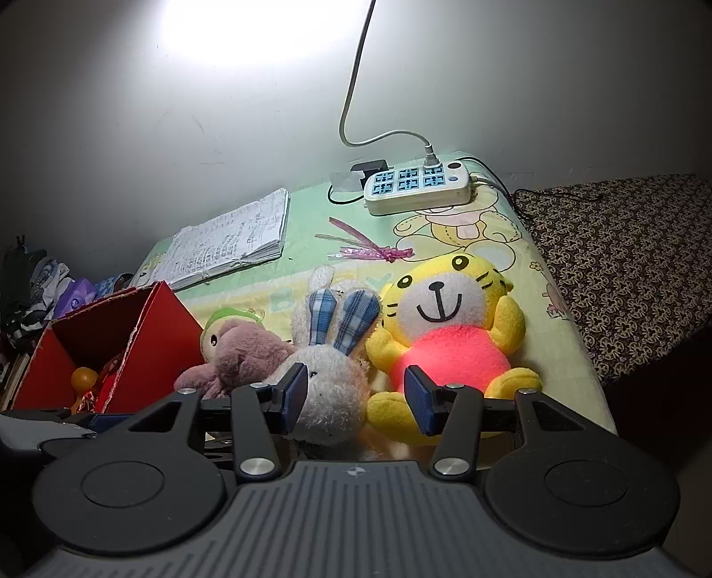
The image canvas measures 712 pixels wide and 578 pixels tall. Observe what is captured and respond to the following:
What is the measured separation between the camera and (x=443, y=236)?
434mm

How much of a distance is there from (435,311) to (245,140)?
1.734 ft

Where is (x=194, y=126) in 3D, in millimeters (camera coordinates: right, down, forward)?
(-327, -325, 547)

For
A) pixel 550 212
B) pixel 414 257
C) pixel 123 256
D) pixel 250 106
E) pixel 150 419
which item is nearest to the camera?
pixel 150 419

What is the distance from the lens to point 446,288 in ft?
0.87

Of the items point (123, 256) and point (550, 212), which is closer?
point (550, 212)

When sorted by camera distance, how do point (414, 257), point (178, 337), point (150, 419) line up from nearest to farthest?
point (150, 419), point (178, 337), point (414, 257)

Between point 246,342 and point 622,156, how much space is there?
876 mm

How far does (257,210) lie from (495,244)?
1.463 feet

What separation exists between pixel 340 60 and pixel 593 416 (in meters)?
0.62

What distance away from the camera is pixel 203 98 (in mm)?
508

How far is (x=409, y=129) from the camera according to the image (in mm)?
574

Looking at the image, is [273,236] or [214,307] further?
[273,236]

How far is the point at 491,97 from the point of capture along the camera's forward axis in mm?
520

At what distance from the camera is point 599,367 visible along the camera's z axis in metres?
0.35

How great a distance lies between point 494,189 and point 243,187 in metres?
0.49

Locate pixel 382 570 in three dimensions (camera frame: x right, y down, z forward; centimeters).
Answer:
(0.3, 3.9, 3.3)

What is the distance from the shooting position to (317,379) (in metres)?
0.21

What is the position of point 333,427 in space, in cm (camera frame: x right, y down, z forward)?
(-1.6, 8.7, 19.7)

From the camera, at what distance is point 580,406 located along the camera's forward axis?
0.23 metres

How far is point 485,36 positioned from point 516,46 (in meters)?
0.07

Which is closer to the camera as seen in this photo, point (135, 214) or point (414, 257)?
point (414, 257)

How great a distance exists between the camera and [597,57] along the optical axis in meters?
0.42
